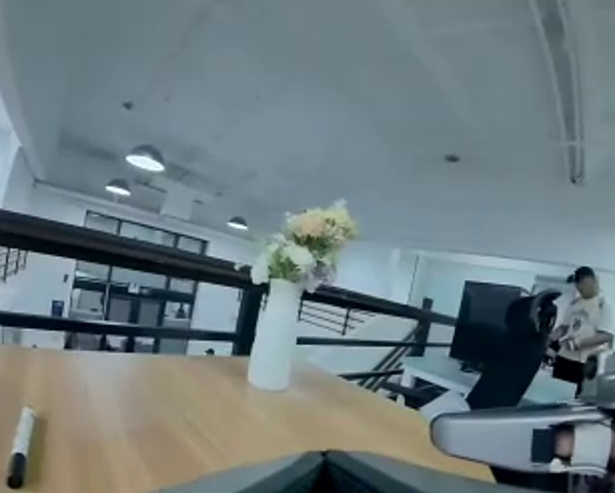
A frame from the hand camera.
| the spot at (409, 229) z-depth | 533cm |
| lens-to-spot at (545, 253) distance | 391cm |
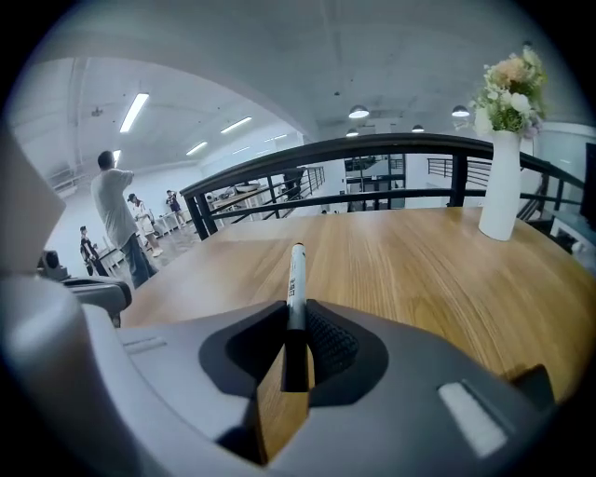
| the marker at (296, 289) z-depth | 12cm |
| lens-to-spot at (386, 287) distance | 17cm |
